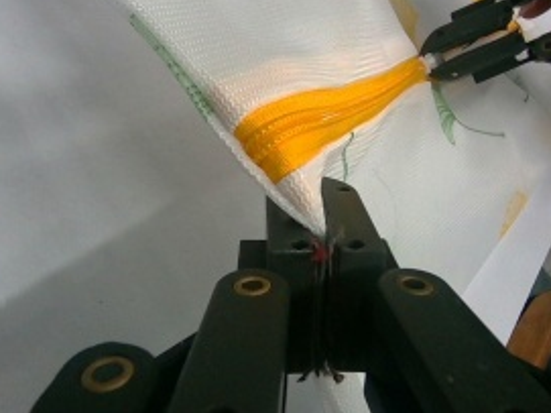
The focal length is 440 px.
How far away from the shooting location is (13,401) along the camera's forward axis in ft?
0.313

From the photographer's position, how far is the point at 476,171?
246 mm

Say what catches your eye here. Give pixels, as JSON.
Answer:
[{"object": "orange zipper", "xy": [324, 119]}]

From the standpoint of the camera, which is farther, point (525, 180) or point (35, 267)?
point (525, 180)

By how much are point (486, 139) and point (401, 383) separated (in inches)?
9.19

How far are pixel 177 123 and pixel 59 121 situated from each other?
0.037m

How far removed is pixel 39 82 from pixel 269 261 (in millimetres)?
89

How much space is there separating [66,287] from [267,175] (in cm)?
5.8

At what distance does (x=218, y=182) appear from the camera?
0.475ft

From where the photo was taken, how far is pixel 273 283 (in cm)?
7.2

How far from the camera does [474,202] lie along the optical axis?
0.766 ft

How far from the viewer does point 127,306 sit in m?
0.116

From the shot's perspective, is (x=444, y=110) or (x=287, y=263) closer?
(x=287, y=263)

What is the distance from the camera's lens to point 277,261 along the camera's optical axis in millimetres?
81

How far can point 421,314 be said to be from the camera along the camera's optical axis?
0.065 metres

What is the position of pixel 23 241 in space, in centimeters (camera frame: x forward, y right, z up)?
(10.7, -6.2, -0.8)

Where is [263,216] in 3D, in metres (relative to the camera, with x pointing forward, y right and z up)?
(0.150, -0.004, -0.003)

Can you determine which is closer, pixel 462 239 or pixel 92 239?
pixel 92 239
